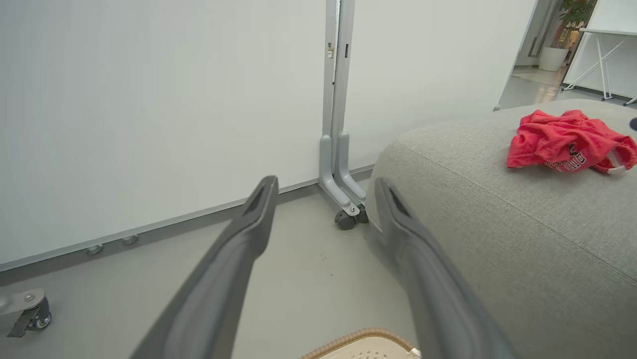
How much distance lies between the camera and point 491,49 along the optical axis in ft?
3.284

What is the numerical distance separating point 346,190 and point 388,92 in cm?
36.3

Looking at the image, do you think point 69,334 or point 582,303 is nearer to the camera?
point 582,303

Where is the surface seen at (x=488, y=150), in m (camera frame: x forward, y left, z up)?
(0.449, -0.316, 0.039)

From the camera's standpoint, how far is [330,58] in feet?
2.204

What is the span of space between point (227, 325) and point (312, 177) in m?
0.775

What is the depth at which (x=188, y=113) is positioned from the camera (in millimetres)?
557

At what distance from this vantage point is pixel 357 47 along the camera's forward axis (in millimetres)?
692

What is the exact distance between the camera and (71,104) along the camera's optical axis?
443 millimetres

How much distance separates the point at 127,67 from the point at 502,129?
0.779 m

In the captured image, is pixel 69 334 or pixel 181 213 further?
pixel 181 213

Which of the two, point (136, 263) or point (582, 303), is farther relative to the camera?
point (136, 263)

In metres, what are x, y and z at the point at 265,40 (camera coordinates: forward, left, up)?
(0.567, 0.125, 0.308)

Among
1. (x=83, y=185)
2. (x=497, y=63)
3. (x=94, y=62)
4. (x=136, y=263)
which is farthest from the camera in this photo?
(x=497, y=63)

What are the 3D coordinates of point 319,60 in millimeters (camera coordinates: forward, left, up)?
(656, -3, 299)

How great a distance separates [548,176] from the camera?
1.226 feet

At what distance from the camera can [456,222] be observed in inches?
16.10

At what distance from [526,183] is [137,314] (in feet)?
2.581

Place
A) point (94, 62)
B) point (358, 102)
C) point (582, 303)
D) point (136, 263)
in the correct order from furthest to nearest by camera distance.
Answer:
point (358, 102)
point (136, 263)
point (94, 62)
point (582, 303)

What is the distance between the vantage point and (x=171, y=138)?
1.848ft

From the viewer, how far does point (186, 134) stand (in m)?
0.575

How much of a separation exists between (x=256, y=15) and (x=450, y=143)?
49.7cm

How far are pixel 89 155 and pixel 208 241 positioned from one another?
346 millimetres
